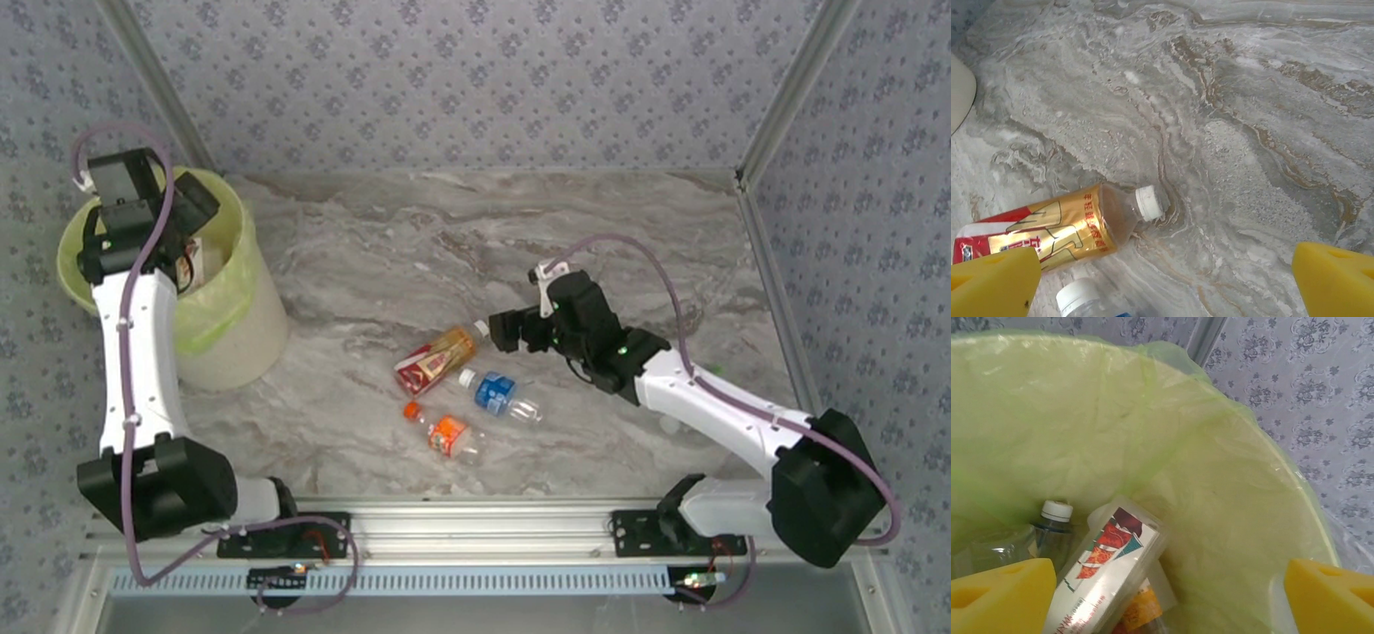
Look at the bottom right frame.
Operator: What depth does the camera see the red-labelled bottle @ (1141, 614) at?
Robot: 24.7 centimeters.
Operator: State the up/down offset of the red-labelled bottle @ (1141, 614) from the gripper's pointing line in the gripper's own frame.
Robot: Down: 15.4 centimeters.
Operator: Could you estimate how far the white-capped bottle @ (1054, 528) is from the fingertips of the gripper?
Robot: 23.1 centimeters.
